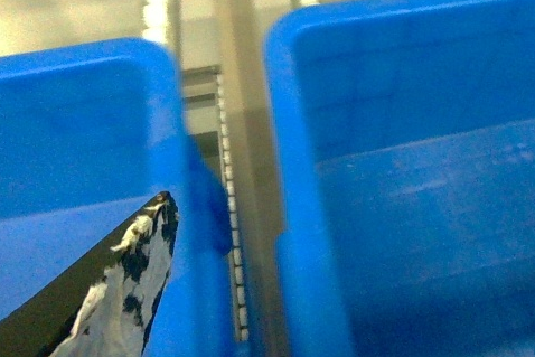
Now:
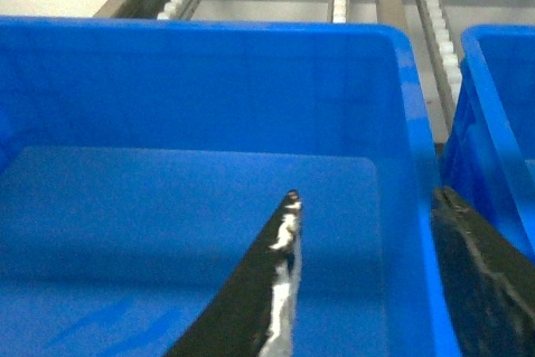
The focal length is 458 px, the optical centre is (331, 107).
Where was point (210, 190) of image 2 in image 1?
out of view
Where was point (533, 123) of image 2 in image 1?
[402, 109]
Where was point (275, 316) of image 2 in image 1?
on the gripper
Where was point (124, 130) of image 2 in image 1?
out of view
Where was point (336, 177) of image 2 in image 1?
hidden
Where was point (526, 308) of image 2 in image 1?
on the gripper
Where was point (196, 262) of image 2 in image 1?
out of view
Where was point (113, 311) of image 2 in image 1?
out of view
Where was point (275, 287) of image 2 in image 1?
on the gripper
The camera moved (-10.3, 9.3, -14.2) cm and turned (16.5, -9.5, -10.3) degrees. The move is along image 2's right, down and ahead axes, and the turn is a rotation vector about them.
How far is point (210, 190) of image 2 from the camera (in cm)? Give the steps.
In image 1: out of view, so can't triangulate
Depth by eye ≈ 45.3 cm
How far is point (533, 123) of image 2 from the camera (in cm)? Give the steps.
In image 1: (402, 109)
Lens distortion: small
Without the rotation = (402, 109) rotated by (-16.5, 9.5, 10.3) degrees = (474, 269)
Shift in y = 269 − 123 = 146 px
Pixels from centre = 269 − 107 = 162 px
Depth = (focal length × move down − pixels from centre × move ahead) / shift = (458 × 9.3 − 162 × (-14.2)) / 146 = (4259.4 − (-2300.4)) / 146 = 6559.8 / 146 = 44.9 cm
